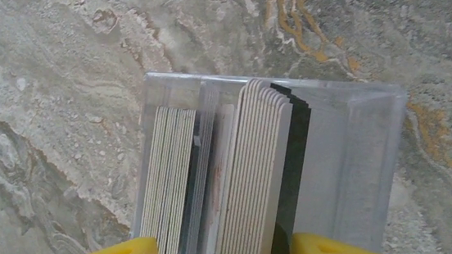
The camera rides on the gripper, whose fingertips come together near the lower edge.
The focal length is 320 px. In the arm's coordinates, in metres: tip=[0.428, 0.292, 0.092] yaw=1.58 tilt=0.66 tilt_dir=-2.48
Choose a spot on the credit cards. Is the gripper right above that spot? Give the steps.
Credit cards: at (256, 179)
Spot straight below the gripper: (224, 250)
Offset right in the picture ~ 0.012 m
Offset up in the picture ~ 0.021 m
Picture right, in the arm's axes = (cos(yaw), sin(yaw)) = (cos(1.58), sin(1.58)) = (-0.009, 1.000)
Picture up, in the arm's axes = (-sin(yaw), cos(yaw)) = (-1.000, -0.009)
Move = offset right * picture right + offset up * picture up = 0.012 * (-0.009, 1.000) + 0.021 * (-1.000, -0.009) = (-0.021, 0.012) m
Goal = tip + move = (0.428, 0.292) + (-0.021, 0.012) = (0.407, 0.304) m
Distance to move = sqrt((-0.021)**2 + 0.012**2) = 0.024 m
Lined up (within 0.02 m)? 0.024 >= 0.02, so no
